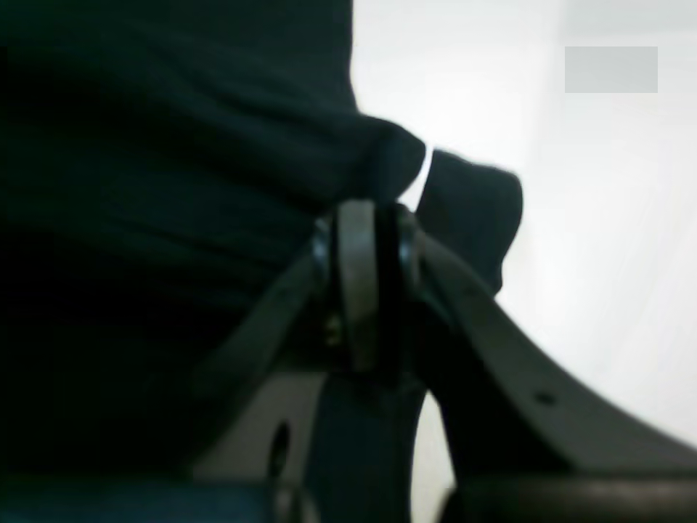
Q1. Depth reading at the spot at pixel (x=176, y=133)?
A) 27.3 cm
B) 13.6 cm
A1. B

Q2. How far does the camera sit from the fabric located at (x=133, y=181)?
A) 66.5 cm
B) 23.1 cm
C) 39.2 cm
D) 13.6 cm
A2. D

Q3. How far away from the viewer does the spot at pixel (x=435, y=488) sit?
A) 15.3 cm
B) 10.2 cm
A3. A

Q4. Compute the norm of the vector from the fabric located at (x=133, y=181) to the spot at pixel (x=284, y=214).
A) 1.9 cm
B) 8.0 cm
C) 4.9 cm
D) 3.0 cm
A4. C

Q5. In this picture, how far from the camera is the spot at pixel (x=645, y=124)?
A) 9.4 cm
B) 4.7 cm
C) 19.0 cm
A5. C

